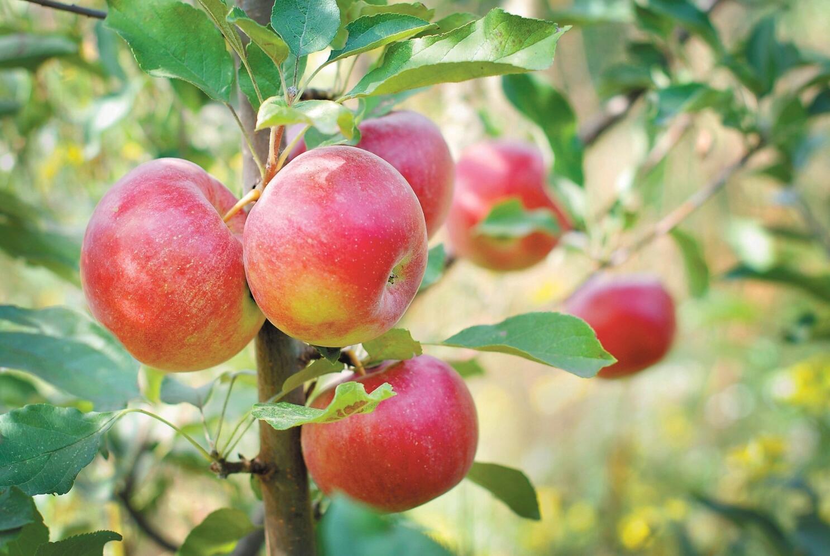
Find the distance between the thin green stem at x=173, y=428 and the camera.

About 0.423 m from the camera.

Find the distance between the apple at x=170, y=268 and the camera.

About 0.378 m from the camera.

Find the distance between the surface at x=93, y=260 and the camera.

About 0.390 m from the camera.

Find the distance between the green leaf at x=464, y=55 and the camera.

About 0.363 m from the camera.

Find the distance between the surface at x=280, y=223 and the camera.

About 0.363 m from the camera.

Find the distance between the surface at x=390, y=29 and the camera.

About 0.383 m from the camera.

